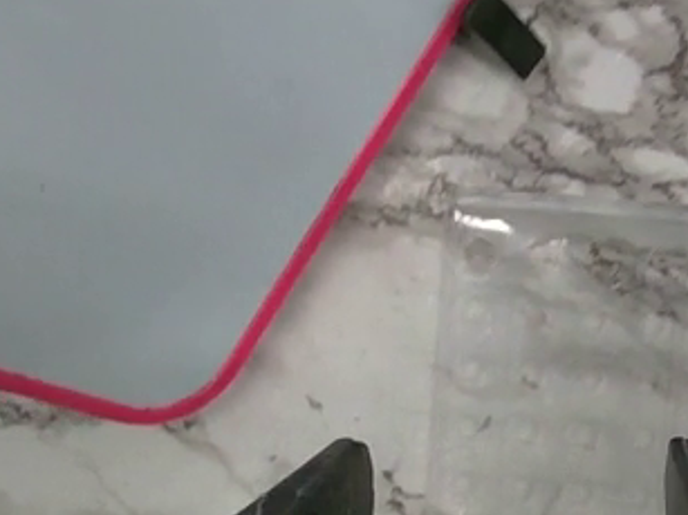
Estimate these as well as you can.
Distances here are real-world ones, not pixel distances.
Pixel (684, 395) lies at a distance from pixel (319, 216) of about 12.8cm.
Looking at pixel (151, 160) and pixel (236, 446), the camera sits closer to pixel (151, 160).
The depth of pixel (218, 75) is 26.6cm.
